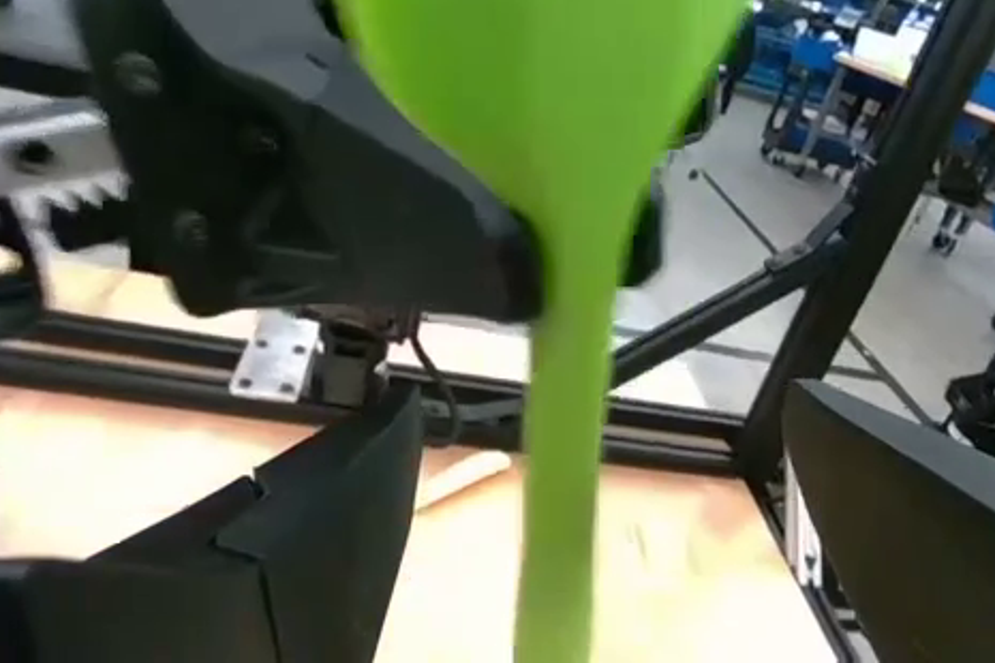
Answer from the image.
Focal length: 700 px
Question: Move the jaws to point at the green utensil located at 542,3: how far each way?
Answer: left 9 millimetres; up 58 millimetres

Question: Tell me the distance from the camera to the green utensil located at 542,3.
Answer: 60 millimetres

